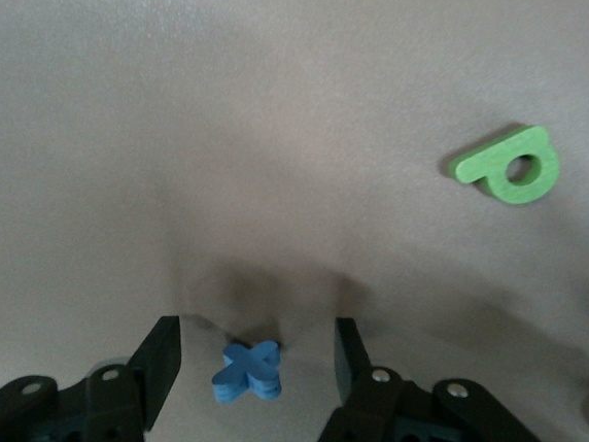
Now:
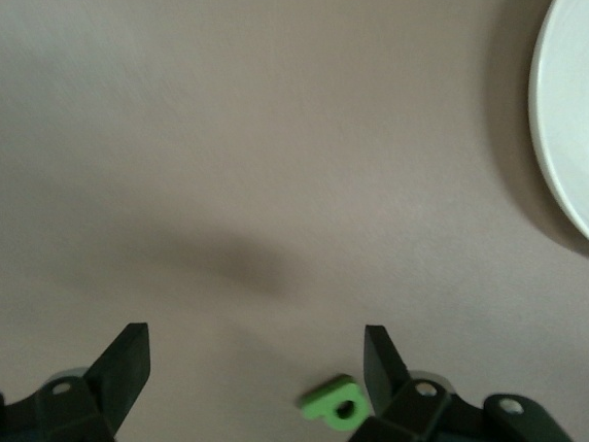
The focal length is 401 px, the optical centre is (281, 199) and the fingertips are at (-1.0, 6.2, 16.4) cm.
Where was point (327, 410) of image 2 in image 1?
[494, 170]
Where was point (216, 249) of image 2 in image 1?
out of view
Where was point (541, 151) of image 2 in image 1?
out of view
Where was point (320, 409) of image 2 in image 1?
[481, 168]
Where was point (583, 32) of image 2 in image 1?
out of view
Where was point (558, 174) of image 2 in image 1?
out of view
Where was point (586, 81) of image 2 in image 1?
out of view
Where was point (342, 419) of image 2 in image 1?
[515, 185]
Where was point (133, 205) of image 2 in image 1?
out of view
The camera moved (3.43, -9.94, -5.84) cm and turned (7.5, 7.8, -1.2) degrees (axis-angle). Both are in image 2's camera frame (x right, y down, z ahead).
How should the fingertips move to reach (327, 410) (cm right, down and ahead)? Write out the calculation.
Match in image 1: (494, 170)
Lens distortion: small
With the camera's turn undone = (494, 170) rotated by (-7.5, -7.8, 1.2) degrees = (428, 226)
Disparity in y = 226 - 410 = -184 px
Pixels from centre = 226 - 199 = 27 px
Depth = (focal length × move down - pixels from centre × move ahead) / disparity = (401 × (-9.94) - 27 × (-5.84)) / (-184) = (-3985.94 - (-157.68)) / (-184) = -3828.26 / (-184) = 20.8 cm
Right of the camera ≈ 2.4 cm
Down from the camera ≈ 11.1 cm
Offset = (right, down, depth) - fingertips = (2.4, 11.1, 20.8) - (-1.0, 6.2, 16.4) = (3.4, 4.9, 4.4) cm
Would closing now pinch that exact spot? no
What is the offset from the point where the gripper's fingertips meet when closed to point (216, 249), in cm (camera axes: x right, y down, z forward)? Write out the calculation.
Match in image 1: out of view, so can't triangulate
Depth ≈ 20.2 cm
Right of the camera = (x - centre x) × depth / focal length = (216 - 281) × 20.2 / 401 = -3.3 cm
Down from the camera = (y - centre y) × depth / focal length = (249 - 199) × 20.2 / 401 = 2.5 cm
Offset = (right, down, depth) - fingertips = (-3.3, 2.5, 20.2) - (-1.0, 6.2, 16.4) = (-2.3, -3.7, 3.8) cm
Would closing now pinch that exact spot? no
